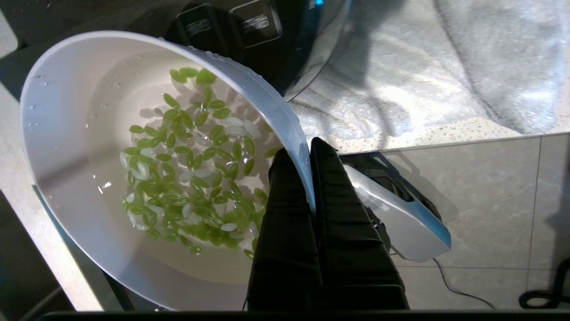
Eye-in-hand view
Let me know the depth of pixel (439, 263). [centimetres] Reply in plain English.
146.5 centimetres from the camera.

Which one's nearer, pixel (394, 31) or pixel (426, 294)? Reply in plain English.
It looks like pixel (394, 31) is nearer.

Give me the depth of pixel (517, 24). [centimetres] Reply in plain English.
Looks like 23.2 centimetres.

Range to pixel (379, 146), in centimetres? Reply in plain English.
Maybe 35.3 centimetres.

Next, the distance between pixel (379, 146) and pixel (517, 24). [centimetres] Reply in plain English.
Close to 17.0 centimetres.

